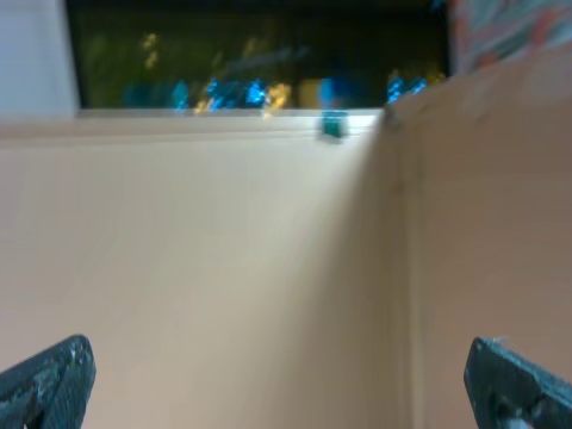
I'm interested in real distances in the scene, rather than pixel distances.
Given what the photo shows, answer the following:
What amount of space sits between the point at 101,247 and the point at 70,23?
1836mm

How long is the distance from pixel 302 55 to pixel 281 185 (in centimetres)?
192.7

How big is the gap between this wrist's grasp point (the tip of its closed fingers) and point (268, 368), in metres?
0.545

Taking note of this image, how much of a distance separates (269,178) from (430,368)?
1.427 ft

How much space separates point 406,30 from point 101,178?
8.311ft

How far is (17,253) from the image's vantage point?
450mm

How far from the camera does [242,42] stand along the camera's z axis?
2155mm

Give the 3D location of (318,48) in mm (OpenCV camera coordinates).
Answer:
(196, -997, 2314)

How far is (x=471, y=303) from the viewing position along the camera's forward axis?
57.9cm

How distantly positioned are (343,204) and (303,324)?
0.205 meters

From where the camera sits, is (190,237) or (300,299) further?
(300,299)

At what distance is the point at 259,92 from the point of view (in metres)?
2.231

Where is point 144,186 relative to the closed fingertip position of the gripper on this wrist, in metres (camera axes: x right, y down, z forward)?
(-0.183, -0.071, 0.407)

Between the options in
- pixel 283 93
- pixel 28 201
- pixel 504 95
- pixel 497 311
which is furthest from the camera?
pixel 283 93

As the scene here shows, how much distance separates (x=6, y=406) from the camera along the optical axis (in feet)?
0.213

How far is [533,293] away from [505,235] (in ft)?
0.262

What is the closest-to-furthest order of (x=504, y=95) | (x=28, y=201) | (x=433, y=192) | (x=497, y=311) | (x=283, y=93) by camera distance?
(x=28, y=201), (x=504, y=95), (x=497, y=311), (x=433, y=192), (x=283, y=93)

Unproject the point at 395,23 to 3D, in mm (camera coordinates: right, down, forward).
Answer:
(695, -1220, 2460)

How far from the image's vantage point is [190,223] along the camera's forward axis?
53.1 cm

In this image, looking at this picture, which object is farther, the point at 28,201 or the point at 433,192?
the point at 433,192

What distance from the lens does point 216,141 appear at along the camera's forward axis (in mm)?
538

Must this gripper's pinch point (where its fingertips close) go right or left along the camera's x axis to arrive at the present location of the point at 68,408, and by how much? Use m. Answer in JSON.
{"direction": "left", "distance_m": 0.046}

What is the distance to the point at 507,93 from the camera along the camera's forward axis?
490 mm

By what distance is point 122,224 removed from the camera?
49.4cm

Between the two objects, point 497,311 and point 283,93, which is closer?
point 497,311

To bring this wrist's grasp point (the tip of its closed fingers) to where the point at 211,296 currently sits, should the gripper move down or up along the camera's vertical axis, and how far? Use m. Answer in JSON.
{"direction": "down", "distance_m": 0.082}

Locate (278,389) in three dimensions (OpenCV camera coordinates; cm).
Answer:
(-1.2, 27.6, 60.9)
